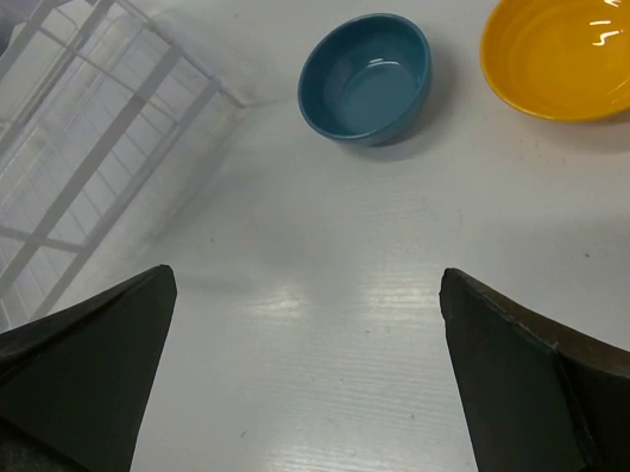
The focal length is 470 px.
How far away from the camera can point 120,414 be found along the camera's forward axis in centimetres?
11.4

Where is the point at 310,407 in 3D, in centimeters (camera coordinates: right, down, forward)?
(-0.3, 13.6, 37.4)

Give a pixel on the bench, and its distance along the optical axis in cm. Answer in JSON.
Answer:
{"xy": [323, 295], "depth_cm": 39.4}

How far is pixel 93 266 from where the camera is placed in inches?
21.12

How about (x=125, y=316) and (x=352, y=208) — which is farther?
(x=352, y=208)

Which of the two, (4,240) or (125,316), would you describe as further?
(4,240)

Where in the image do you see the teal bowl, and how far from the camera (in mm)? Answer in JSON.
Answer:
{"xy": [364, 77], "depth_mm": 422}

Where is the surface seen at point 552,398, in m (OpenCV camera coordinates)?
(0.039, 0.027, 0.076)

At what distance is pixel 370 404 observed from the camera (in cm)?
35.3

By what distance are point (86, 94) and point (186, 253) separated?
0.320 m

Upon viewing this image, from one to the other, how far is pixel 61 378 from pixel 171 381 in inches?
15.01

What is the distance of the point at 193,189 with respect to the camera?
1.626 ft

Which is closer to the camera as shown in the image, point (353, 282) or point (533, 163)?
point (533, 163)

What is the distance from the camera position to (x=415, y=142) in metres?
0.392

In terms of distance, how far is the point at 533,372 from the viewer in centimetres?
8.3

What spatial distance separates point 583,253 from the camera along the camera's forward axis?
1.029 ft

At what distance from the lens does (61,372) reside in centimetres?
8.8

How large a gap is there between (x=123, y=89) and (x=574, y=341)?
0.628 m

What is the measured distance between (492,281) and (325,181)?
0.169 meters
